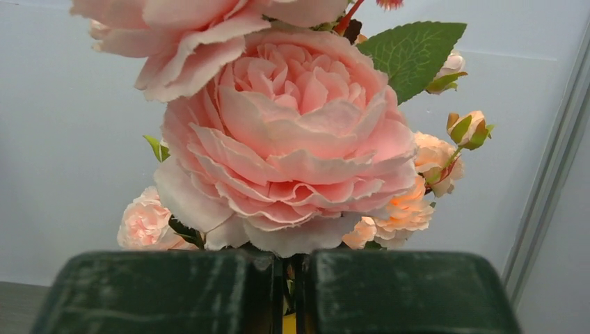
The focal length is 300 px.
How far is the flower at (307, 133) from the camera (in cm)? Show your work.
Actual span ≈ 7.5 cm
Edge pixels: (195, 228), (380, 72)
Span in the image = √((380 − 195)² + (228 − 72)²) = 242 px
Distance from the camera = focal length × actual span / span in the image = 300 × 7.5 / 242 = 9.3 cm
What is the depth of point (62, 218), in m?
0.650
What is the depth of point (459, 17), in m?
0.503
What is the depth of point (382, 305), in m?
0.031
